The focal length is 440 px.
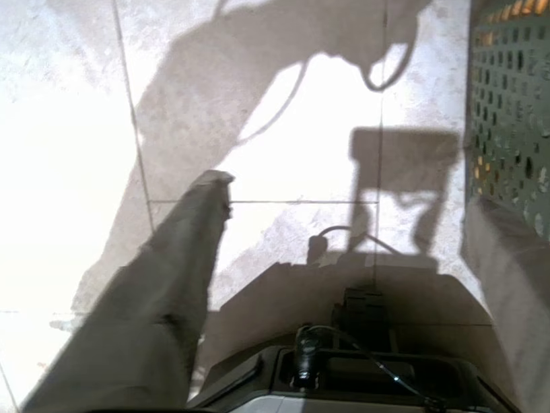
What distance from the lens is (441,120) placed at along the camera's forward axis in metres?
0.567

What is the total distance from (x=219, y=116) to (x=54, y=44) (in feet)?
0.700

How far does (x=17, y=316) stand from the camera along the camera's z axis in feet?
2.442

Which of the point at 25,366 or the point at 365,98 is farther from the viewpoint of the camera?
the point at 25,366

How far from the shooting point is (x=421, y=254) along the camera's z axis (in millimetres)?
642

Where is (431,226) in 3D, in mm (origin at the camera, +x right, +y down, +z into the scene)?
(228, 29, 624)

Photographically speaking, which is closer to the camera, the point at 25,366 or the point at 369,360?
the point at 369,360

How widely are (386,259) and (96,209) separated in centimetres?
43.4

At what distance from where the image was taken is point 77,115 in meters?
0.599

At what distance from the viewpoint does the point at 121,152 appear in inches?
24.57

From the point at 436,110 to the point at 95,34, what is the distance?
436mm

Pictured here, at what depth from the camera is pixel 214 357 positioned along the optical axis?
2.350 feet

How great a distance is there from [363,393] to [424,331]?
28.1 cm

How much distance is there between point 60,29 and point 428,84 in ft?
1.505

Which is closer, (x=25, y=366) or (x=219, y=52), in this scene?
(x=219, y=52)

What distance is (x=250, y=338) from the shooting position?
27.44 inches

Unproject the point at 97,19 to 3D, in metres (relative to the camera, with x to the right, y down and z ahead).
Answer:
(-0.212, -0.224, 0.552)

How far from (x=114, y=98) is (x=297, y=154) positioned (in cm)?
24.8

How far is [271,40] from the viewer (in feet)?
1.803

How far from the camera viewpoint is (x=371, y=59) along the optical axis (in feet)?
1.805

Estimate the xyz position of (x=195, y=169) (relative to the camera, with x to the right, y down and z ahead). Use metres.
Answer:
(-0.110, -0.052, 0.627)
